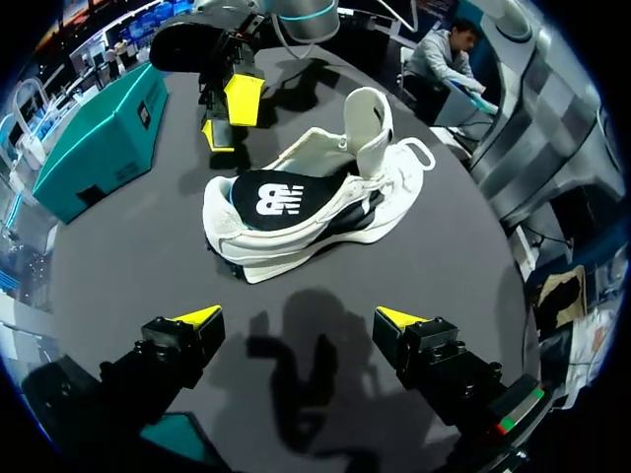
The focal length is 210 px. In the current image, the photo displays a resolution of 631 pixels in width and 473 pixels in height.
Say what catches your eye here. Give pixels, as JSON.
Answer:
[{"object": "shoe", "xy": [315, 207]}]

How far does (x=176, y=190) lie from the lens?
276mm

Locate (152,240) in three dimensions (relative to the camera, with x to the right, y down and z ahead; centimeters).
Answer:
(-22.5, 0.7, 24.0)

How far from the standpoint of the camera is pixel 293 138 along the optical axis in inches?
13.08

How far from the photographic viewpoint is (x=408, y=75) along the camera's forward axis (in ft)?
3.58

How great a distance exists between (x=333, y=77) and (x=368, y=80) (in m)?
0.11

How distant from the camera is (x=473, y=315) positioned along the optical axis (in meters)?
0.22

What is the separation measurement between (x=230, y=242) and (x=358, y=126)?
150 mm

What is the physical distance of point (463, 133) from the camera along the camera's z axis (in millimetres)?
769

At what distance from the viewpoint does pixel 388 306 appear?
22.8 centimetres

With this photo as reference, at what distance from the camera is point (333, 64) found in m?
0.52

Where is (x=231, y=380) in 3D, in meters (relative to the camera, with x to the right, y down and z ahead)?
(-0.087, 0.163, 0.181)

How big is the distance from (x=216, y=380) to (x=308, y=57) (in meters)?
0.88

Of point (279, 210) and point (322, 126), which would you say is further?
point (322, 126)

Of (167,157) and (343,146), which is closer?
(343,146)

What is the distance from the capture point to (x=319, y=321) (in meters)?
0.22

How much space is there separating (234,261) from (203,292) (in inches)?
3.07

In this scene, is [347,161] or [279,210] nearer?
[279,210]
